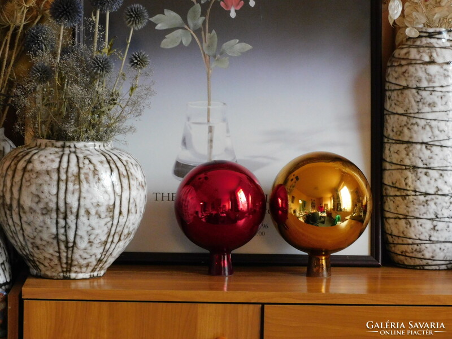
In this picture, how far from the camera is the gold glass sphere located at column 321, row 206? Use a full sentence.
Answer:
The range from the camera to the gold glass sphere located at column 321, row 206 is 1.24 metres.
Give me the depth of the red glass sphere located at column 220, row 210. Use a full sentence.
Answer:
The red glass sphere located at column 220, row 210 has a depth from the camera of 1.24 metres.
Work out how far the dried thistle stem located at column 123, row 59 is from the camera's viewpoint. Use a full sentence.
Answer:
The estimated depth of the dried thistle stem located at column 123, row 59 from the camera is 1.28 metres.
Let me know the depth of the vase rim located at column 67, row 143. Use a full sentence.
Answer:
The distance from the camera to the vase rim located at column 67, row 143 is 1.23 metres.
ok so the spot at pixel column 293, row 27 and the spot at pixel column 14, row 173, which one is further away from the camera in this shot
Use a full sentence.
Answer:
In this photo, of the spot at pixel column 293, row 27 and the spot at pixel column 14, row 173, the more distant one is the spot at pixel column 293, row 27.
What's the depth of the spot at pixel column 119, row 44 in this frame? Use a full sentence.
Answer:
From the lens, the spot at pixel column 119, row 44 is about 1.39 metres away.
